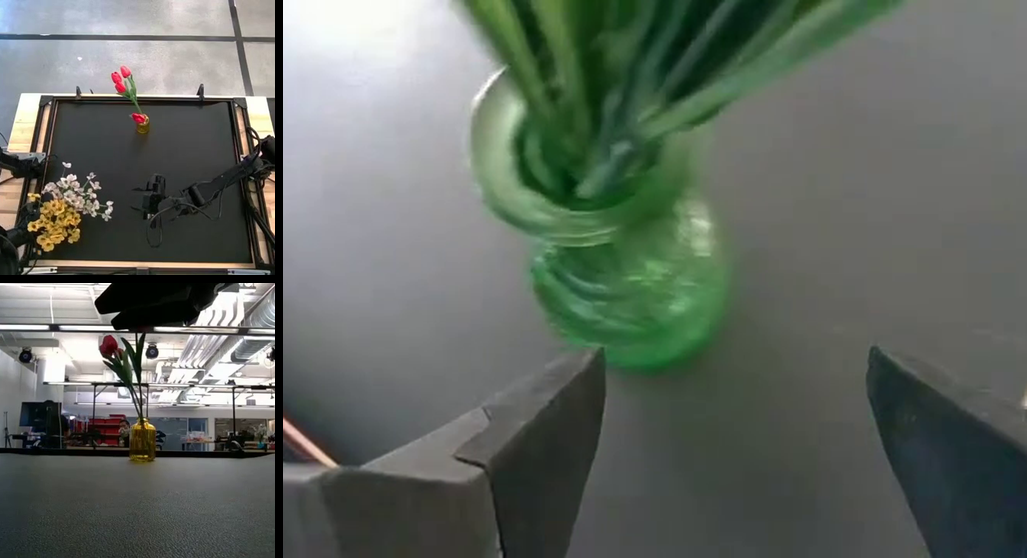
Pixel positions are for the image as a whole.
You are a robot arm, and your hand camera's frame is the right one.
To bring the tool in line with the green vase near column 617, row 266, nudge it left.
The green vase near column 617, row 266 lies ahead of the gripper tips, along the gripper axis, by 5 centimetres.
